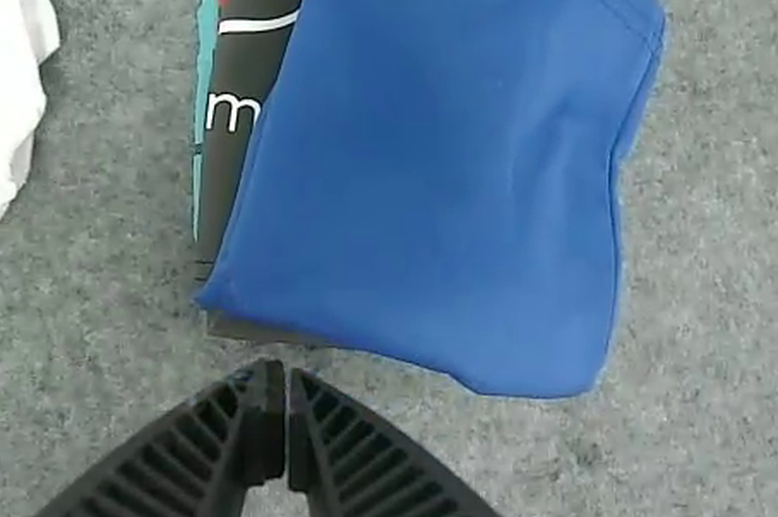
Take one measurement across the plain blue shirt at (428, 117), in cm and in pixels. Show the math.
Physical size ≈ 13.2 cm
Endpoints: (282, 70), (617, 180)
Size in the image = √((617 - 282)² + (180 - 70)²) = 353 px
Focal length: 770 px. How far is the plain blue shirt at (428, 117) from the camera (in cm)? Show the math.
Depth = focal length × physical size / size in the image = 770 × 13.2 / 353 = 28.8 cm
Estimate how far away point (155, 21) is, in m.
0.317
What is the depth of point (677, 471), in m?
0.367
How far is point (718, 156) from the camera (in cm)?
38.9
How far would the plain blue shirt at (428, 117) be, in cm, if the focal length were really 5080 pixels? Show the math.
Depth = focal length × physical size / size in the image = 5080 × 13.2 / 353 = 190.0 cm
